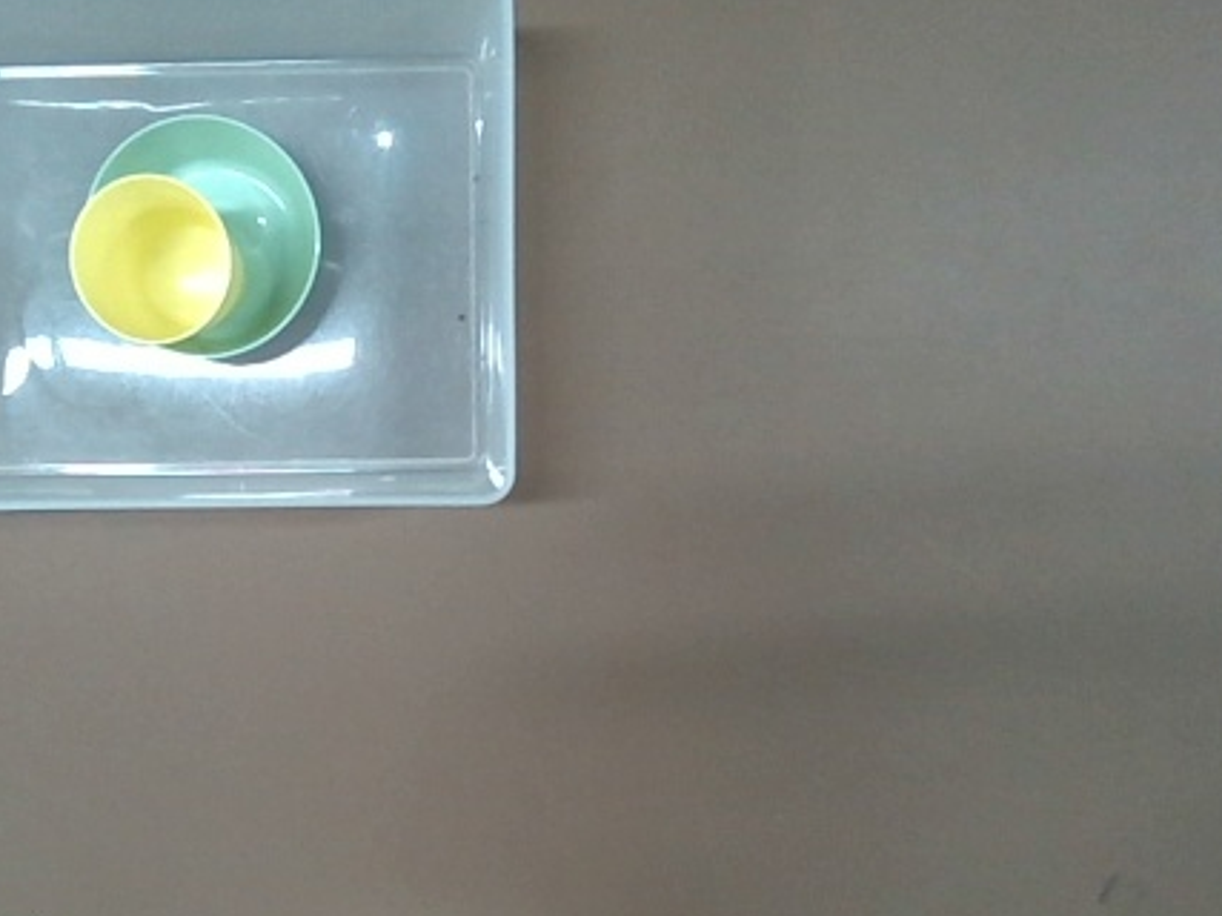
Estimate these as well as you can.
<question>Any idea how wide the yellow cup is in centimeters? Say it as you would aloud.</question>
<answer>eight centimetres</answer>
